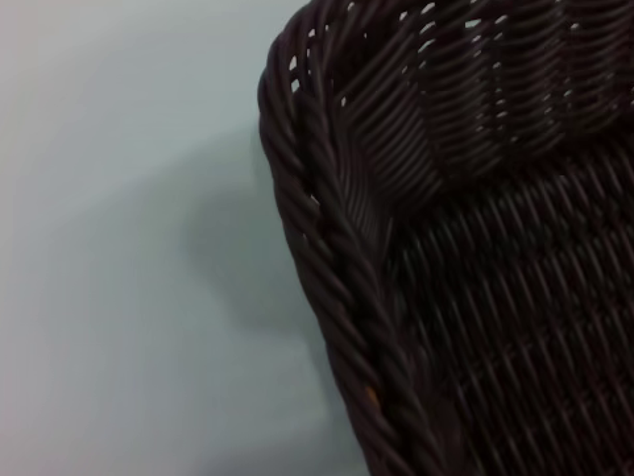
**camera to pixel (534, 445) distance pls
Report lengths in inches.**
15.0 inches.

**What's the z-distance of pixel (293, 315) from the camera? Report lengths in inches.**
16.1 inches.

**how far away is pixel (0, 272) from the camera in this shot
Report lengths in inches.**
16.8 inches.

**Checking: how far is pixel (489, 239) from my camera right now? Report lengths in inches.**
16.3 inches.

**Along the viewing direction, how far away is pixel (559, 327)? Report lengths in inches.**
15.6 inches.

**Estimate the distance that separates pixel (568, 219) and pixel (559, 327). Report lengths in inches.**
2.2 inches.

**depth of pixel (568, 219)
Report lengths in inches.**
16.3 inches.

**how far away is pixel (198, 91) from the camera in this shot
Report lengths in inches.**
17.7 inches.

